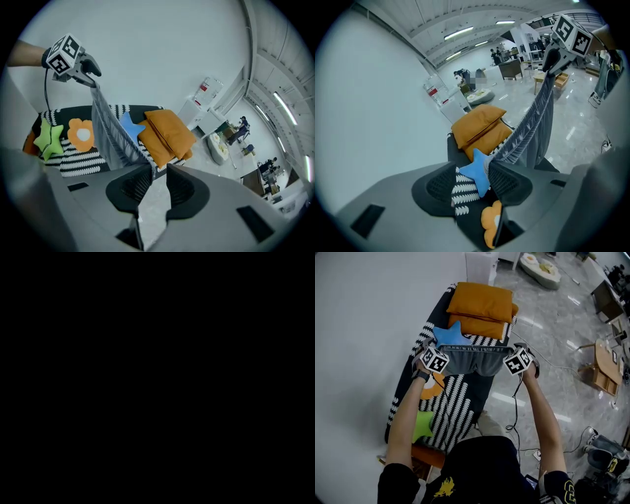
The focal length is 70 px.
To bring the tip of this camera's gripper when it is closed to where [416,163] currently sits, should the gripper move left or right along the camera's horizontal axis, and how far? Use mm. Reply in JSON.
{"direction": "left", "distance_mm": 311}

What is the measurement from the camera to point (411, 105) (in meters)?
0.558

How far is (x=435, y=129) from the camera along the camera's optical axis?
0.732 metres

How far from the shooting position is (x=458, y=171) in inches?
19.68

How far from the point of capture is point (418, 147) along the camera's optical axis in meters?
0.406

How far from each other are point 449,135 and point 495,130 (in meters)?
0.528

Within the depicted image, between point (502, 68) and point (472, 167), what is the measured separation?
4.239m

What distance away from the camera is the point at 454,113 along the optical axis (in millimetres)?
1277

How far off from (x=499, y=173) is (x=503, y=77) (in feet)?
14.630

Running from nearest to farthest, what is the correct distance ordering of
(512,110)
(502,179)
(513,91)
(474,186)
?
(502,179) → (474,186) → (512,110) → (513,91)

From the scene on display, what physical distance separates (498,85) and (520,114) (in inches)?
96.02

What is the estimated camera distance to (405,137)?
355 millimetres

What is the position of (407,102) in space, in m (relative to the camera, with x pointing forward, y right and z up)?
(0.524, -0.568, 0.194)

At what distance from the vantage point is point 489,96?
247.0 centimetres

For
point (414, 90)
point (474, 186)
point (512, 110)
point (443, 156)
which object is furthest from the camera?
point (512, 110)

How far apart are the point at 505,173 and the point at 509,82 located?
12.573 feet

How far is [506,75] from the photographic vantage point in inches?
120.93

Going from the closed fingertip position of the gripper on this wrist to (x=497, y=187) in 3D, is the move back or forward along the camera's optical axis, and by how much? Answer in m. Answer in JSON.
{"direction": "back", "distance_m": 0.042}

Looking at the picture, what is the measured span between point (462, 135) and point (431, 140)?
0.903 feet

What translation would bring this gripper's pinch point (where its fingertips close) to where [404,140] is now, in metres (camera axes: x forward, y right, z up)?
(0.221, -0.391, -0.041)

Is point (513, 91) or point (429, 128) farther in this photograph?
point (513, 91)

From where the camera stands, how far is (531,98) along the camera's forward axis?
1.594 meters

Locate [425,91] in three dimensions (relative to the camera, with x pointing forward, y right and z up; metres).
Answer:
(1.019, -0.751, 0.533)

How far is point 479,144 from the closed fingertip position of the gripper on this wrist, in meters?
0.618

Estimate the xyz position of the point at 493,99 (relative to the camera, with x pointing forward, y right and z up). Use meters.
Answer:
(2.460, 0.771, 0.865)

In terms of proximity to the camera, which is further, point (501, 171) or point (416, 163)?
point (416, 163)

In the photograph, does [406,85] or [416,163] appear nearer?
[416,163]
